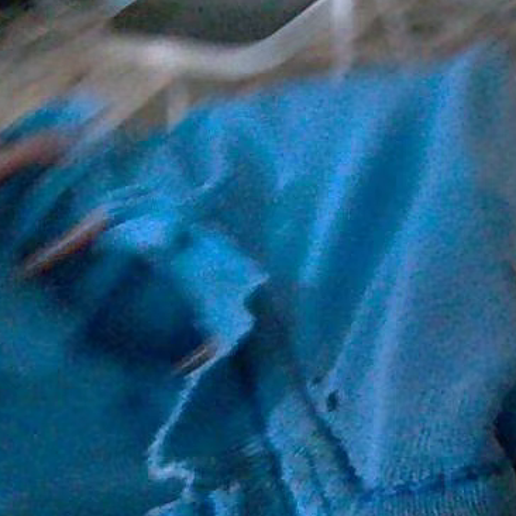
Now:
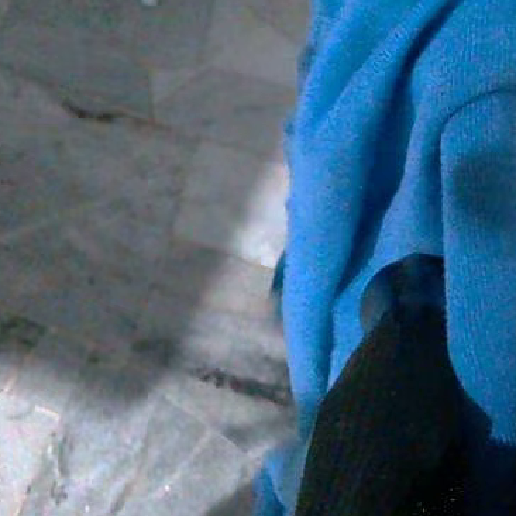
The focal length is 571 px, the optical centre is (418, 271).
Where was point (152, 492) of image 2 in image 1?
out of view
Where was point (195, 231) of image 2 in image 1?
hidden
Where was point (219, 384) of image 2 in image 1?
out of view
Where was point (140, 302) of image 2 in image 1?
out of view
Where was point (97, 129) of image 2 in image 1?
hidden
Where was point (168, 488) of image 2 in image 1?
out of view
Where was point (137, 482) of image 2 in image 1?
out of view
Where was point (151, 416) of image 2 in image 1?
out of view
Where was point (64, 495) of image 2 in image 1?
out of view
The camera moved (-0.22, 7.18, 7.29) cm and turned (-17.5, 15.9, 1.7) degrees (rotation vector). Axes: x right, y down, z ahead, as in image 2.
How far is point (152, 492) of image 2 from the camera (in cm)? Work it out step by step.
Match in image 1: out of view, so can't triangulate
Estimated depth ≈ 63.2 cm
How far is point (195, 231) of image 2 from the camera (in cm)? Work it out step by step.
Match in image 1: hidden, so can't triangulate
Estimated depth ≈ 74.8 cm
